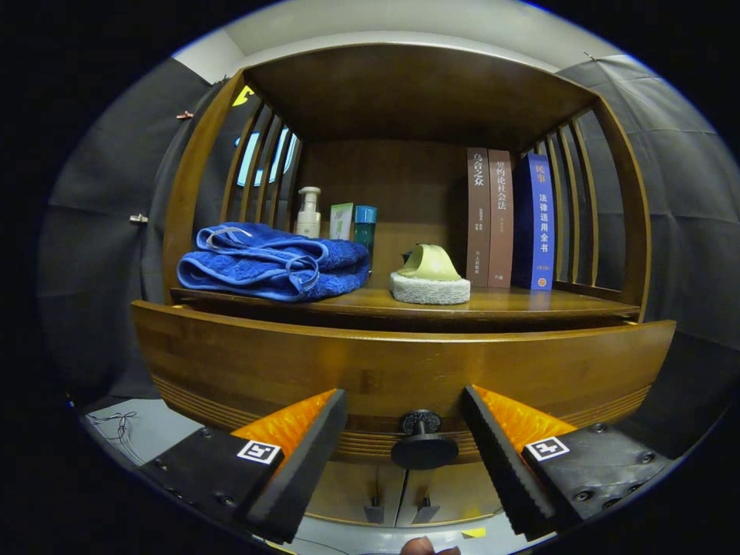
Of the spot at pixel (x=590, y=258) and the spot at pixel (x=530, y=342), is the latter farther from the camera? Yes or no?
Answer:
No
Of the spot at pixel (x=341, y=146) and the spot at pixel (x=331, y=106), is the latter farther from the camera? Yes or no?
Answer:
No
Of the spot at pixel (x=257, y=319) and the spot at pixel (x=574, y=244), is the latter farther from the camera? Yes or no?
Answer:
Yes
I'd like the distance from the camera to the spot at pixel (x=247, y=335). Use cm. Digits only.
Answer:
14
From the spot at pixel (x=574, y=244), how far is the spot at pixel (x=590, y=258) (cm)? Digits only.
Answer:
5
